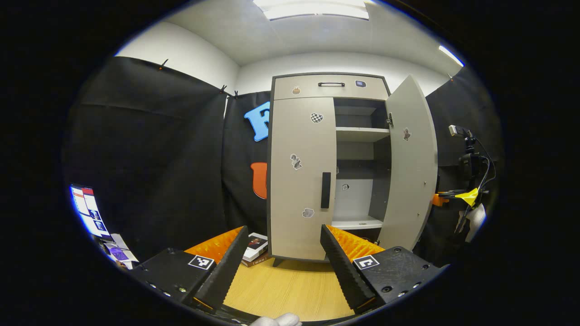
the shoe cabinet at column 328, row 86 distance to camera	48.6 cm
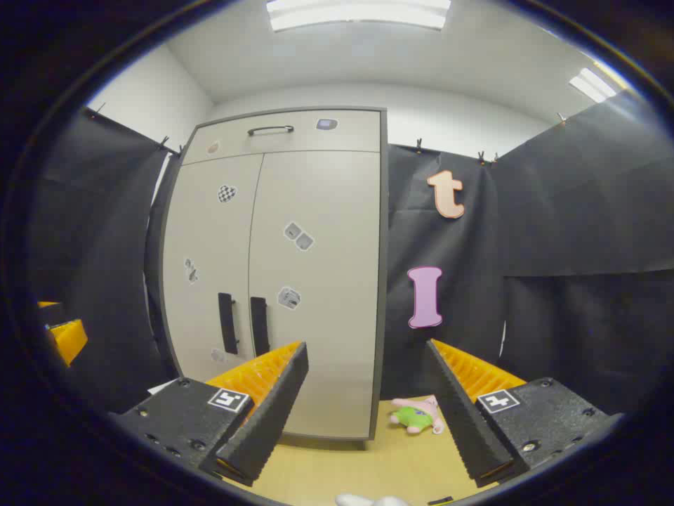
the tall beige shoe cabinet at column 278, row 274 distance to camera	42.5 cm
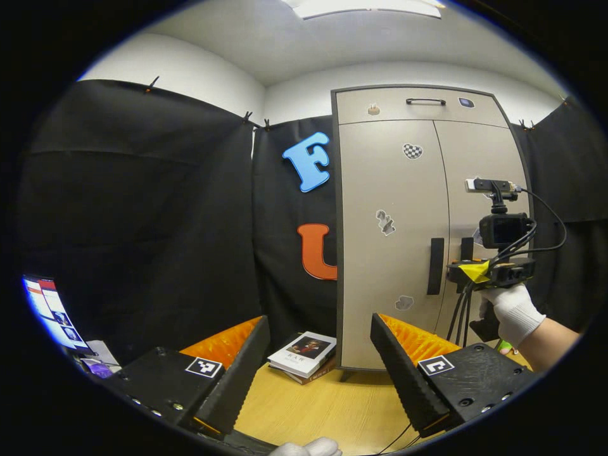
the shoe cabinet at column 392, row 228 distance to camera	40.4 cm
